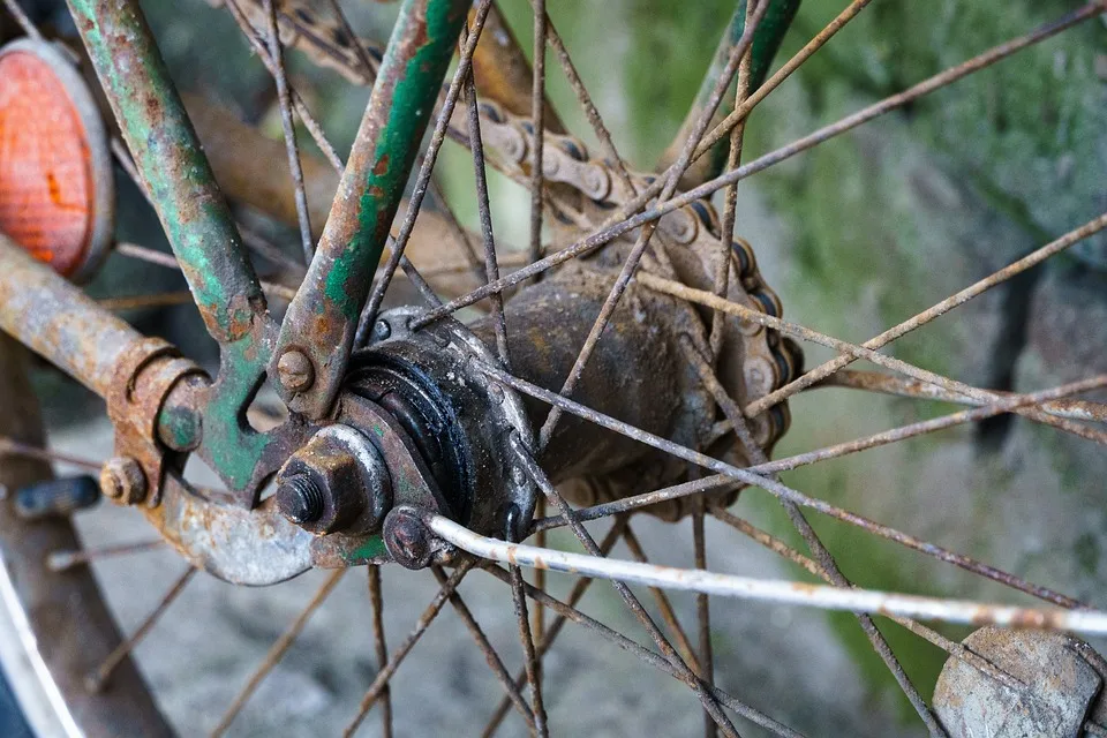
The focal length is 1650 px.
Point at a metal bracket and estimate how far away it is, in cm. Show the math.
Position in the image: (145, 406)
Edges: (147, 503), (148, 338)
Span in the image = sqrt((148 - 147)**2 + (503 - 338)**2) = 165 px
Actual span ~ 3.6 cm
Depth = focal length * actual span / span in the image = 1650 * 3.6 / 165 = 36.0 cm
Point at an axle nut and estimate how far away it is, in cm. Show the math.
Position in the image: (336, 483)
Edges: (275, 495), (389, 476)
Span in the image = sqrt((389 - 275)**2 + (495 - 476)**2) = 116 px
Actual span ~ 2.2 cm
Depth = focal length * actual span / span in the image = 1650 * 2.2 / 116 = 31.3 cm
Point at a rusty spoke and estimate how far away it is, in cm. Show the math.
Position in the image: (772, 484)
Edges: (481, 369), (1081, 604)
Span in the image = sqrt((1081 - 481)**2 + (604 - 369)**2) = 644 px
Actual span ~ 12.4 cm
Depth = focal length * actual span / span in the image = 1650 * 12.4 / 644 = 31.8 cm
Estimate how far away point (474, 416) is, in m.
0.33
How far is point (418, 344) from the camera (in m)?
0.34
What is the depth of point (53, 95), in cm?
45.5
